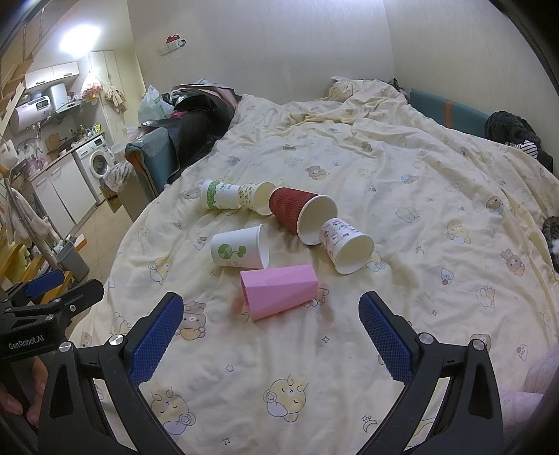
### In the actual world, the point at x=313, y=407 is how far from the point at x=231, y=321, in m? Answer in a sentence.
The segment joining the point at x=313, y=407 and the point at x=231, y=321 has a length of 0.160 meters.

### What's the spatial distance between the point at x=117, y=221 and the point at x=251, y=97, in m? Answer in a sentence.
Between the point at x=117, y=221 and the point at x=251, y=97, the distance is 1.560 meters.

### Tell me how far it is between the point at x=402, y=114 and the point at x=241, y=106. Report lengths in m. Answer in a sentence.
A straight line from the point at x=402, y=114 to the point at x=241, y=106 would be 0.892 meters long.

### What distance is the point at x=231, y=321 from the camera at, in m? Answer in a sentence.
The depth at the point at x=231, y=321 is 0.278 meters.

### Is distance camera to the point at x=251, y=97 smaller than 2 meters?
yes

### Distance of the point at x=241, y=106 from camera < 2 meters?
yes

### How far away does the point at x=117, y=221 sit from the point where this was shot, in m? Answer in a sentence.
The point at x=117, y=221 appears at a camera distance of 1.620 meters.

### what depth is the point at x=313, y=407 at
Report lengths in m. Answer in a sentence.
The distance from the camera to the point at x=313, y=407 is 0.169 meters.

